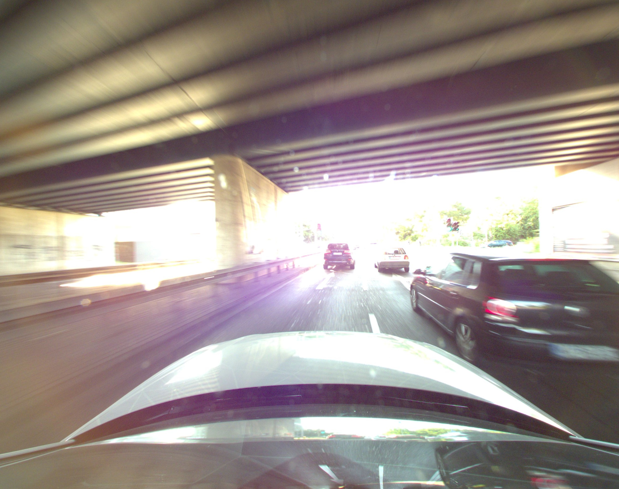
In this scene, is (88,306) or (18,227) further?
(18,227)

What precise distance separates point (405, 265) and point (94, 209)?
25.7 metres

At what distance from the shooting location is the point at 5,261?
1607 centimetres

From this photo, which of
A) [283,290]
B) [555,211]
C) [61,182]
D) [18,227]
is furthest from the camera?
[18,227]

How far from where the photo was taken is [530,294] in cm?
233

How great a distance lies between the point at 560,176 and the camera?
39.4ft

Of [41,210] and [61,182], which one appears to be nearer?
[61,182]

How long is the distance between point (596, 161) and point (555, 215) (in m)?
3.04

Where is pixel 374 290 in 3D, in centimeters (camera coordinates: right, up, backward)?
(198, -153, -760)

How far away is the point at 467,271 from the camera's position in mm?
3147

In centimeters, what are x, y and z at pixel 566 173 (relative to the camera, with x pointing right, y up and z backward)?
(1340, 362, -1229)

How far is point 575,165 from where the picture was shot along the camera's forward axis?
1223cm

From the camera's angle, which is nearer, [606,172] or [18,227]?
[606,172]

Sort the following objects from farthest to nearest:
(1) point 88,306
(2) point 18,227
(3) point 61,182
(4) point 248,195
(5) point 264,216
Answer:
(2) point 18,227 → (3) point 61,182 → (5) point 264,216 → (4) point 248,195 → (1) point 88,306

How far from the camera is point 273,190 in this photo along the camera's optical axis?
1247 centimetres

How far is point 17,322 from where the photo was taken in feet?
7.79

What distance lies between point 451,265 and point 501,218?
49393 millimetres

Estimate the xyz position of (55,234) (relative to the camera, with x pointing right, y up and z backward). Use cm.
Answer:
(-2094, 70, -1875)

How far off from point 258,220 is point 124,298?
7.23 metres

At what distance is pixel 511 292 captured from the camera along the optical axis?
92.8 inches

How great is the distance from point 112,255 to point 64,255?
3.93 m

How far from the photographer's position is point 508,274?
248 centimetres

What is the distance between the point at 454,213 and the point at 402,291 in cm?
6211
